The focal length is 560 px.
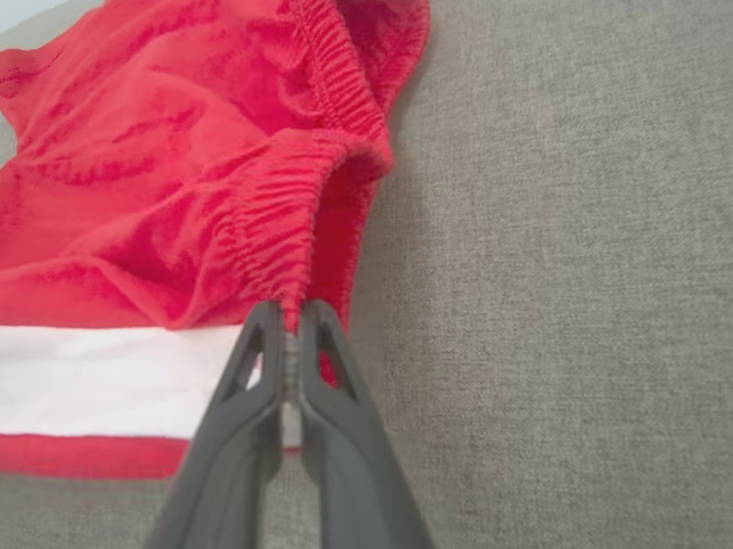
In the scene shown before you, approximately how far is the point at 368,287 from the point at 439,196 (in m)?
0.035

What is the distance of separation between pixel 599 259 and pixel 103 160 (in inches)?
7.57

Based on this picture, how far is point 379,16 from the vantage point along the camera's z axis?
0.652ft

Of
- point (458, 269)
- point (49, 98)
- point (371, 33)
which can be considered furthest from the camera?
point (49, 98)

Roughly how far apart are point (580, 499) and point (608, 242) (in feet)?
0.205

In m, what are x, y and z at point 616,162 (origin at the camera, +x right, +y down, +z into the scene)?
(0.067, -0.030, 0.155)

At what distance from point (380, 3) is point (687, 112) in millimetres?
107

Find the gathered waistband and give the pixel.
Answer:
(291, 318)

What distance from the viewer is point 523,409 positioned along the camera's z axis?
0.140 m

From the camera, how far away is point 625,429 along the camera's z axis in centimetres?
13.0

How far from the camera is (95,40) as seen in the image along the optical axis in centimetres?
29.4

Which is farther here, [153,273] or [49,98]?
[49,98]

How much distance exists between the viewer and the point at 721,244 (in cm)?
13.7

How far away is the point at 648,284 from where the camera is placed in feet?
0.458

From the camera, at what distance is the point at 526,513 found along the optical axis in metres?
0.131

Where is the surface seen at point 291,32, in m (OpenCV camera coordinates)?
(-0.025, -0.082, 0.184)

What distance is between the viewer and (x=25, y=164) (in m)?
0.250

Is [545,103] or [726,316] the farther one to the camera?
[545,103]
